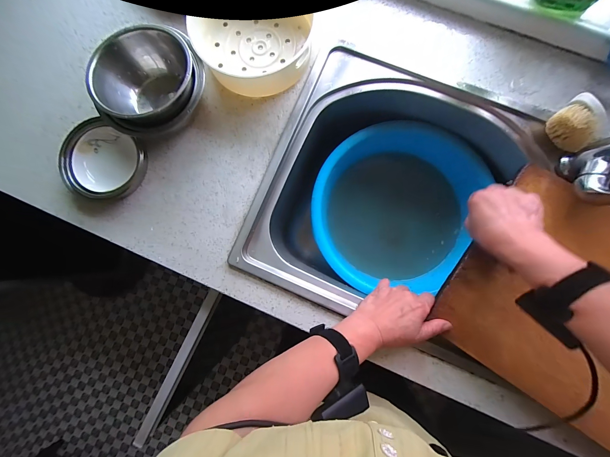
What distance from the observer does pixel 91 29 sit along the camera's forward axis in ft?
1.608

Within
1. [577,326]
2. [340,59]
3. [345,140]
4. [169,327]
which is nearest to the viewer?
[577,326]

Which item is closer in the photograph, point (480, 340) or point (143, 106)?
point (480, 340)

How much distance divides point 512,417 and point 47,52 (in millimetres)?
980

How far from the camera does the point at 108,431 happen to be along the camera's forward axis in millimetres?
1139

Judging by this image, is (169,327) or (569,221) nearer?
(569,221)

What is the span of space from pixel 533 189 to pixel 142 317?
1403mm

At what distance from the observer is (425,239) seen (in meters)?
0.569

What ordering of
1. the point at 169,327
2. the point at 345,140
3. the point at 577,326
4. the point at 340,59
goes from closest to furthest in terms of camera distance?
the point at 577,326 → the point at 340,59 → the point at 345,140 → the point at 169,327

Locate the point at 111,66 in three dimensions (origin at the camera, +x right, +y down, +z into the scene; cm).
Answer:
(-29.8, -25.0, 41.0)

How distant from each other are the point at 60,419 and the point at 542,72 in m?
1.964

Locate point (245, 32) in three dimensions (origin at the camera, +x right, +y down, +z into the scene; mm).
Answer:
(-104, -342, 463)

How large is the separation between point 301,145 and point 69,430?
1589 mm

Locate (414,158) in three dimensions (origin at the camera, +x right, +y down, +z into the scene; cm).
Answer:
(23.0, -14.7, 56.2)

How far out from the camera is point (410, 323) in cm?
36.3

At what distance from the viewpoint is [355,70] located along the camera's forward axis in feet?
1.458

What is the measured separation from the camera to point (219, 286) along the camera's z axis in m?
0.434

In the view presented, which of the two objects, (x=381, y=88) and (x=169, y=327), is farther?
(x=169, y=327)

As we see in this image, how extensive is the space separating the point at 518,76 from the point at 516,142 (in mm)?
107

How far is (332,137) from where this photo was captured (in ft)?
1.645

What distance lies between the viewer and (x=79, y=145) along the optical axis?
0.442m

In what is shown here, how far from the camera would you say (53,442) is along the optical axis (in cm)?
113.6

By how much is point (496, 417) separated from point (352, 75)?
57.4 cm
